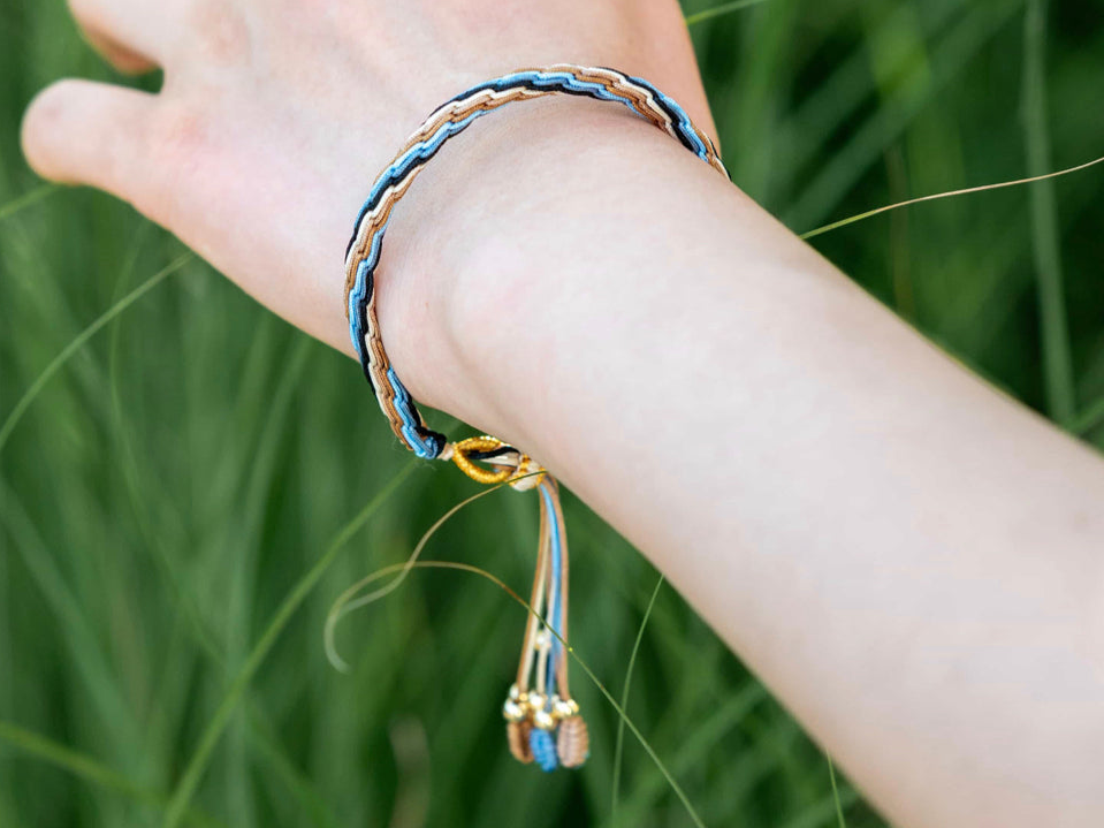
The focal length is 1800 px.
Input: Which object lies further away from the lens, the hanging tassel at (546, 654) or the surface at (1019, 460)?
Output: Probably the hanging tassel at (546, 654).
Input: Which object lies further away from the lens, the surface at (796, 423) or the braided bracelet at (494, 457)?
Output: Probably the braided bracelet at (494, 457).
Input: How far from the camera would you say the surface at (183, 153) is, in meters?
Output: The surface at (183, 153) sits about 0.295m away.
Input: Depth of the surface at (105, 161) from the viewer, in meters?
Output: Approximately 0.312m.
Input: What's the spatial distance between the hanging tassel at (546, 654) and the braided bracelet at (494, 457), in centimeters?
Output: About 3.3cm, straight-line.
